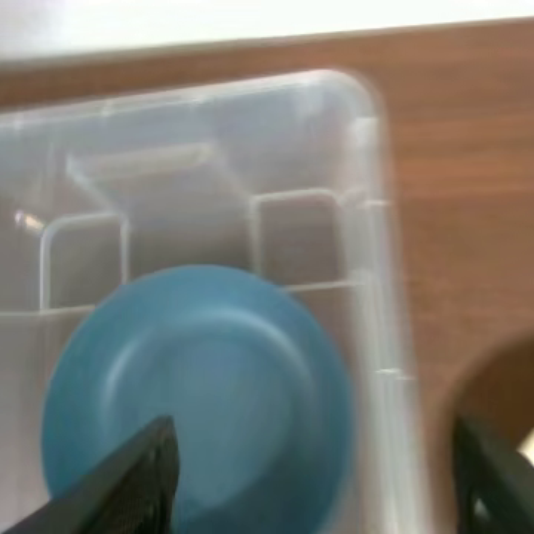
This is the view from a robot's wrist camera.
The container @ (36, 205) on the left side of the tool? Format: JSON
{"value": true}
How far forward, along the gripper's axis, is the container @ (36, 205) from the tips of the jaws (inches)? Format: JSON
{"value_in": 10.9}
